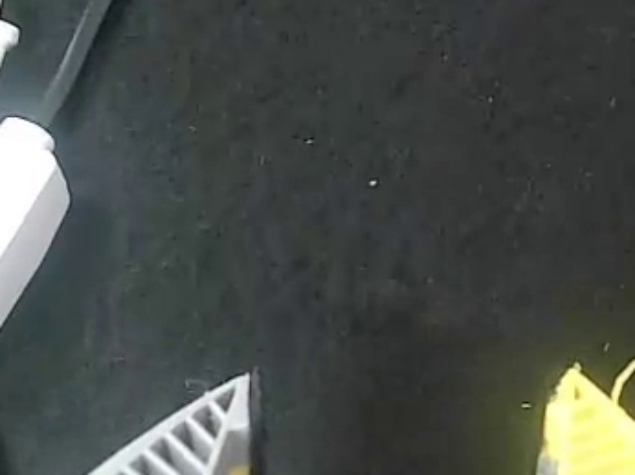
Pixel x=272, y=365 sits six inches from the camera.
Pixel x=373, y=305 sits six inches from the camera.
Pixel x=230, y=318 sits seven inches from the camera.
Pixel x=92, y=325 sits seven inches from the camera.
Pixel x=28, y=382 sits seven inches from the camera.
Pixel x=362, y=343 sits six inches from the camera.
